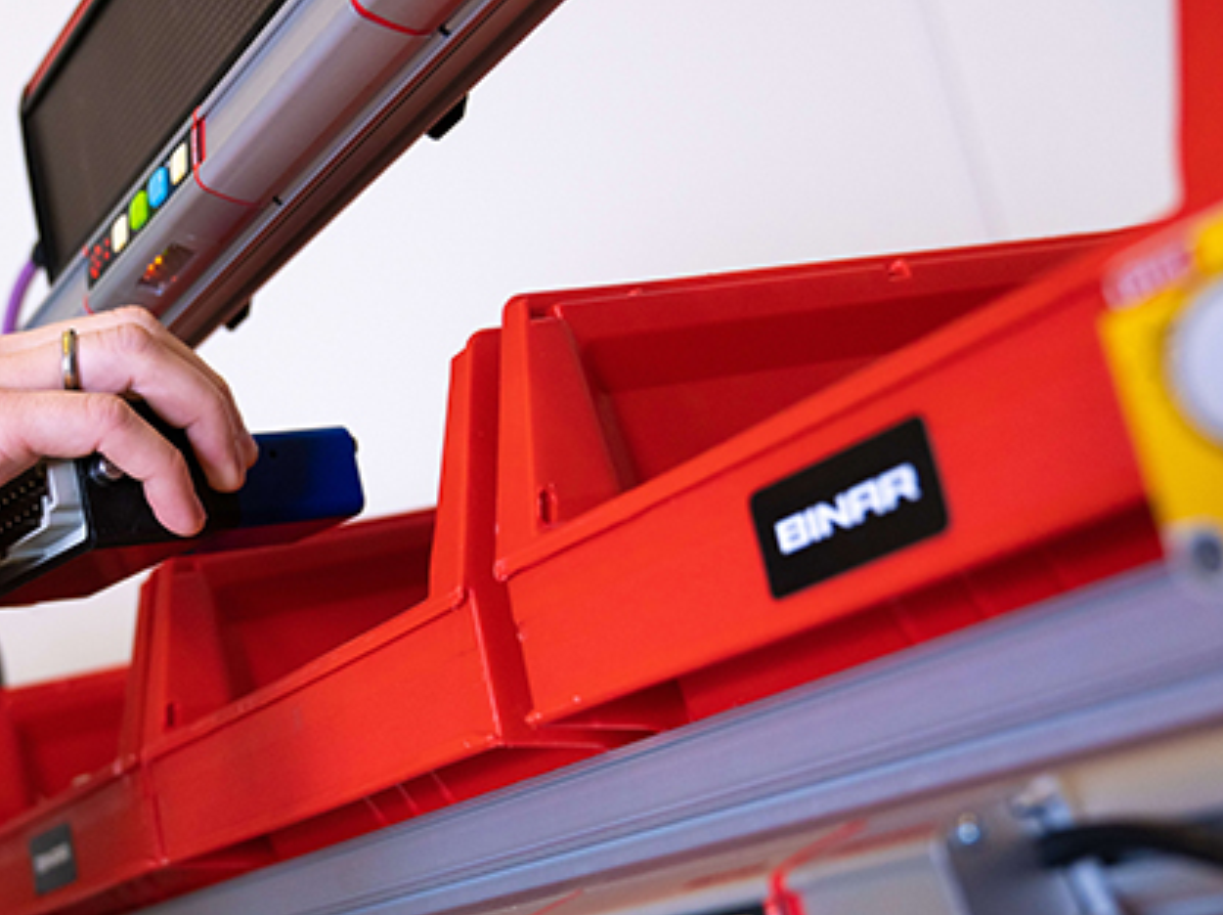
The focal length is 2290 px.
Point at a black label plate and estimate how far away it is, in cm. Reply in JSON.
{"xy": [851, 508], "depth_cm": 69.8}
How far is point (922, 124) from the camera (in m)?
2.318
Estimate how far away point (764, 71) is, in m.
2.324
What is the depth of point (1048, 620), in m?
0.686
